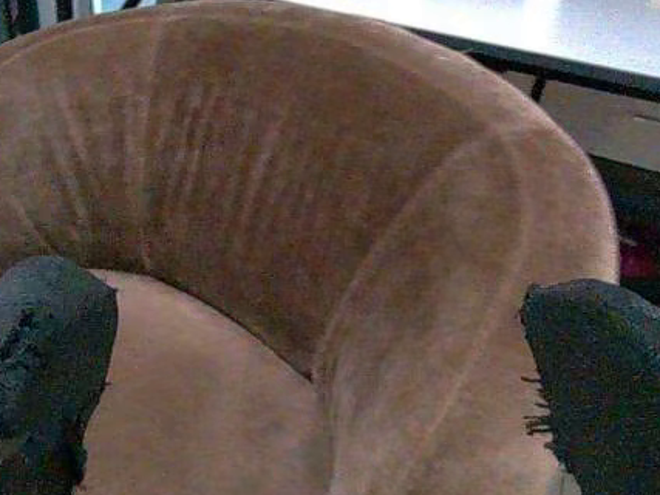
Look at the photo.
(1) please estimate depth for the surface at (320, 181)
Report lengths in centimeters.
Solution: Depth: 65.9 cm.
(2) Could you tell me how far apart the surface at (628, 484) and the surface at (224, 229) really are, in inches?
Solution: They're about 26.5 in apart.
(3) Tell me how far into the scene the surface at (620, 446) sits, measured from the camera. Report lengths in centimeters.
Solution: Maybe 8.2 cm.
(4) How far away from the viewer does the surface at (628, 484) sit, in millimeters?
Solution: 80 mm.
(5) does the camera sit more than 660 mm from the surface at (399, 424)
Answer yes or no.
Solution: No.
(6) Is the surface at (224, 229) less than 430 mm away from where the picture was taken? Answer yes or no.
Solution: No.
